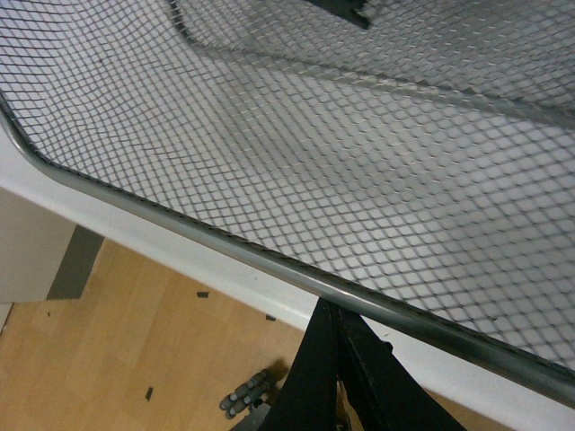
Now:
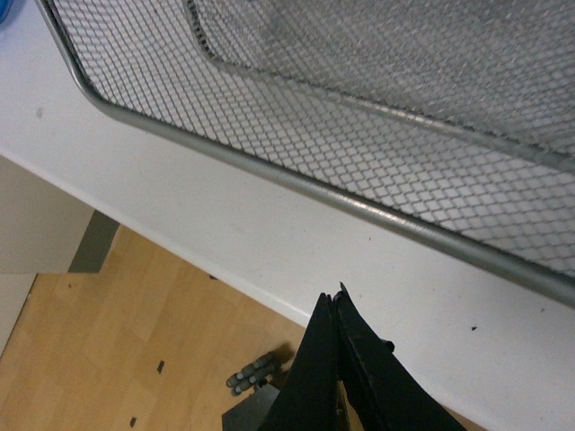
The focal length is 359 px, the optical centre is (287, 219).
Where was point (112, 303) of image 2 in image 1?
[95, 330]
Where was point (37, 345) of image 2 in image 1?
[14, 380]
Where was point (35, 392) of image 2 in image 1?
out of view
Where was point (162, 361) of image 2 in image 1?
[150, 388]
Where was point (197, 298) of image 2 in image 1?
[185, 318]
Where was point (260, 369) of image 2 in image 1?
[254, 388]
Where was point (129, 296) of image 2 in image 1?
[113, 321]
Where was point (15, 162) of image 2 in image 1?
out of view
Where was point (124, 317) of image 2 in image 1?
[108, 343]
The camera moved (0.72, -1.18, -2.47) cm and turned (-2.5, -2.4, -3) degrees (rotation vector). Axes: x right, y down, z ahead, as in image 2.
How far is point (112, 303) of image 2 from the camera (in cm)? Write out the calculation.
Same point in image 1: (95, 330)
Lens distortion: small
Without the rotation = (95, 330) rotated by (2.5, 2.4, 3) degrees = (111, 301)
Disparity in y = 301 - 303 = -2 px, too small to triangulate
Estimated depth ≈ 119.4 cm
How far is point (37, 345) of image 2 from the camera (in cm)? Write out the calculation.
Same point in image 1: (14, 380)
Lens distortion: small
Without the rotation = (14, 380) rotated by (2.5, 2.4, 3) degrees = (34, 344)
Disparity in x = 34 - 37 = -3 px, too small to triangulate
Estimated depth ≈ 131.5 cm
